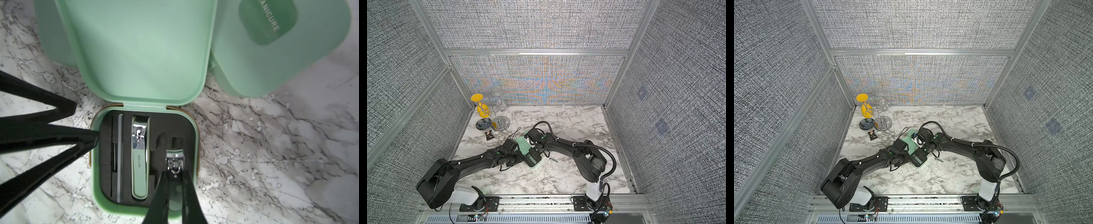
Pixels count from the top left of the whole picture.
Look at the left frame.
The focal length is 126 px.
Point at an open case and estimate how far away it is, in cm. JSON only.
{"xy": [120, 210], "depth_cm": 13.3}
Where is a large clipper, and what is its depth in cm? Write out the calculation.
Location: (139, 164)
Edge pixels: (139, 199), (140, 118)
Span in pixels = sqrt((140 - 139)^2 + (199 - 118)^2) = 81 px
True span ≈ 8.2 cm
Distance from the camera = focal length * true span / span in pixels = 126 * 8.2 / 81 = 12.8 cm
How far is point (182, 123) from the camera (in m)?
0.126
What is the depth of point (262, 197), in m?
0.143
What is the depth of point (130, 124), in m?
0.127
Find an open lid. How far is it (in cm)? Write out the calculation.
Location: (139, 48)
Edge pixels: (74, 52), (209, 52)
Span in pixels = 209 - 74 = 135 px
True span ≈ 10.0 cm
Distance from the camera = focal length * true span / span in pixels = 126 * 10.0 / 135 = 9.3 cm
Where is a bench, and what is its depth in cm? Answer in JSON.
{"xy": [271, 155], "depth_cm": 13.9}
